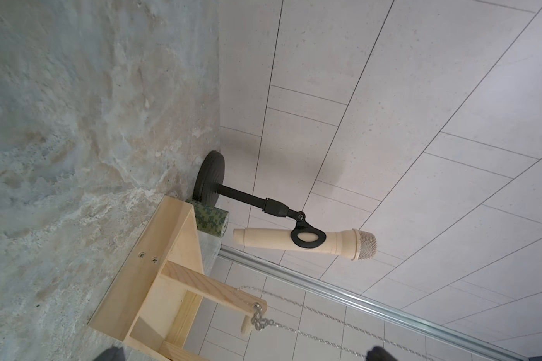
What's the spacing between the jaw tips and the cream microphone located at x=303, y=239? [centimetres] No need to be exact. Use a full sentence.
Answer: The separation between the fingertips and the cream microphone located at x=303, y=239 measures 33 centimetres.
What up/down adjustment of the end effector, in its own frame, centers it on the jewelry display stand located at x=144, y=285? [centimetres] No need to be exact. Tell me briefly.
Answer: Move 9 centimetres down.
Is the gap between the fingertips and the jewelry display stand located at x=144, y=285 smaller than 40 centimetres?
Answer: yes
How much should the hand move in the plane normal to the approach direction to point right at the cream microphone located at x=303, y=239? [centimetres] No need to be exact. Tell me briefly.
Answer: The gripper should go 10 centimetres right and 14 centimetres down.
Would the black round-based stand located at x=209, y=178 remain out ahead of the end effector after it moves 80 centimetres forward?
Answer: no
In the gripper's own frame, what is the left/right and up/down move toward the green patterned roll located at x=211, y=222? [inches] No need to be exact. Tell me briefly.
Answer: The gripper should go 2 inches left and 4 inches down.
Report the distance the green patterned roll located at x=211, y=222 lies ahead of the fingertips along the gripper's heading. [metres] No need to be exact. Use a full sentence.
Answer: Ignoring sideways offset, the green patterned roll located at x=211, y=222 is ahead of the fingertips along the gripper's pointing direction by 0.26 metres.
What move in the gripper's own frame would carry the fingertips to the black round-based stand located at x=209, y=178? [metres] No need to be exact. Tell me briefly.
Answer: Shift 0.05 metres left, 0.06 metres down and 0.32 metres forward.
